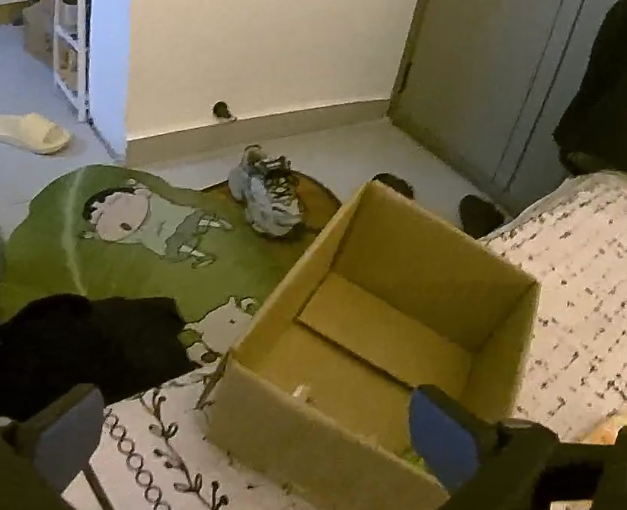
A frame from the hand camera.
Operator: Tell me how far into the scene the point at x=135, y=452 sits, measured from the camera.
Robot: about 12.4 inches
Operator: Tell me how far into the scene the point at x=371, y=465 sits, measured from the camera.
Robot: about 10.5 inches
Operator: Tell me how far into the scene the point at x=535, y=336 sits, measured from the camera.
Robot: about 19.0 inches
